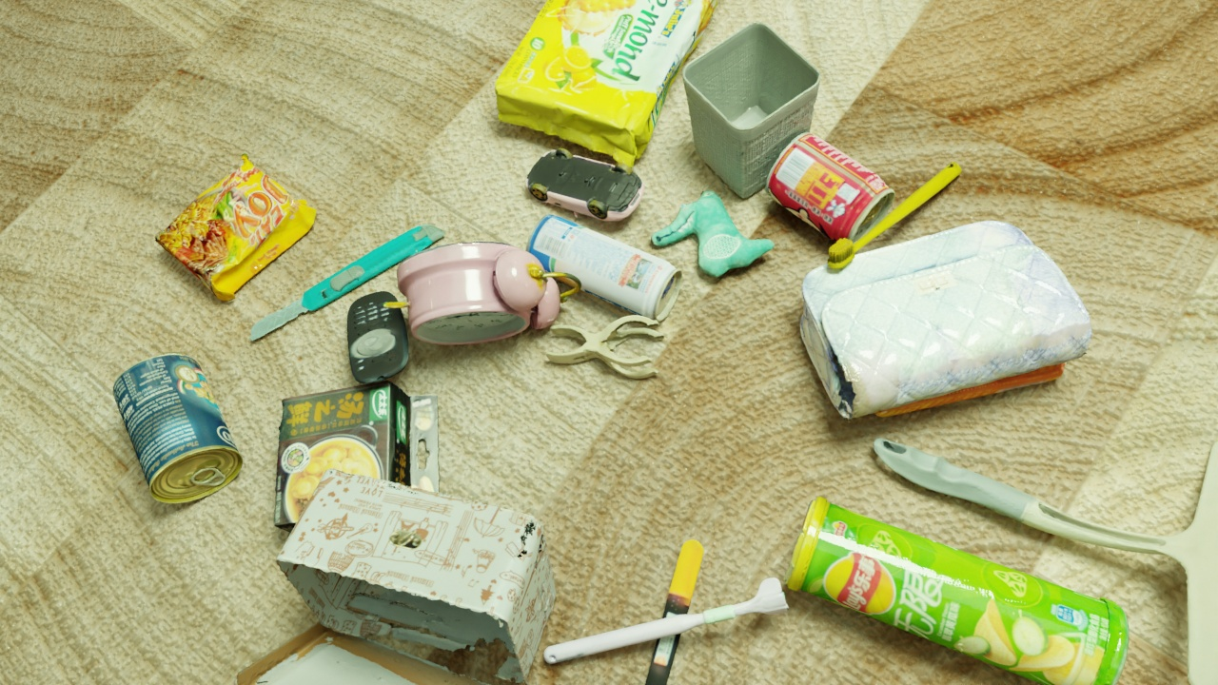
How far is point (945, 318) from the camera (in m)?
0.65
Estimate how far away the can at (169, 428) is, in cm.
75.9
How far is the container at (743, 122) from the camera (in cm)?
78.0
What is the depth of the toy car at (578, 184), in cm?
82.5
